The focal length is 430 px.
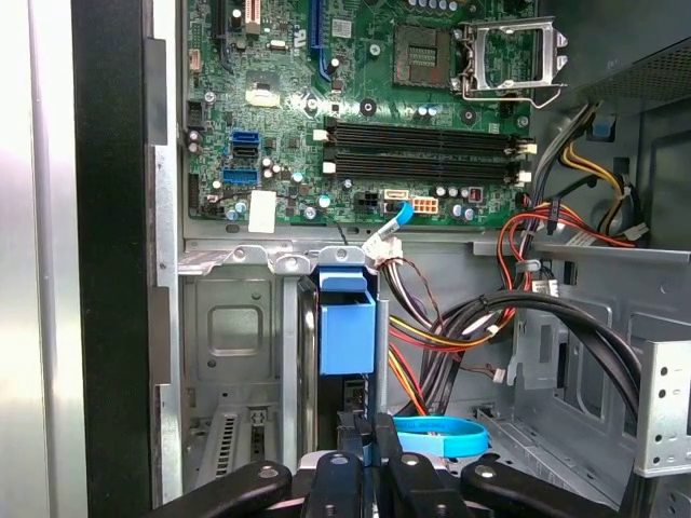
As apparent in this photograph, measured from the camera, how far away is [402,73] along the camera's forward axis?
0.300 meters

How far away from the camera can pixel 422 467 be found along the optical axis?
0.345ft

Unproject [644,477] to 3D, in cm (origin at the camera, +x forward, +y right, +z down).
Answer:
(20.7, 14.6, 10.4)

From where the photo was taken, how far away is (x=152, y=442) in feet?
0.447

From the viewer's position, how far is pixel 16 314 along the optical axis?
0.284 meters

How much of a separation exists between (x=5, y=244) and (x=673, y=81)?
446mm

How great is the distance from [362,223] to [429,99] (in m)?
0.101

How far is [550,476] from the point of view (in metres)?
0.250

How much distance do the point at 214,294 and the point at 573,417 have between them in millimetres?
257

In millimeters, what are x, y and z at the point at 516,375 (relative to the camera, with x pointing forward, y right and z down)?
(294, 118, 76)

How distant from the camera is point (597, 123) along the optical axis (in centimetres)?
34.3

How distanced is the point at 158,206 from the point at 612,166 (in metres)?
0.359

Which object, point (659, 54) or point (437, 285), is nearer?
point (659, 54)

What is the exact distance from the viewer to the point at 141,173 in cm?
12.8

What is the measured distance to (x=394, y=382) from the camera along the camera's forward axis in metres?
0.327

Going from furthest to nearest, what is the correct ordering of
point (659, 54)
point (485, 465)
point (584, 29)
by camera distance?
point (584, 29)
point (659, 54)
point (485, 465)

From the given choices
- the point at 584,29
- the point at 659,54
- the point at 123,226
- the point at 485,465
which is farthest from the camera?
the point at 584,29

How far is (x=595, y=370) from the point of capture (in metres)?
0.317

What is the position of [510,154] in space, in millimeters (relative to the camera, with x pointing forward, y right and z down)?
(314, 122, -81)

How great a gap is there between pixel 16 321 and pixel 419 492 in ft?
1.004

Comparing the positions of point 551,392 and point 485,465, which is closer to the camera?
point 485,465

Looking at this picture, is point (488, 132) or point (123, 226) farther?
point (488, 132)

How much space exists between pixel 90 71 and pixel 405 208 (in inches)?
6.94
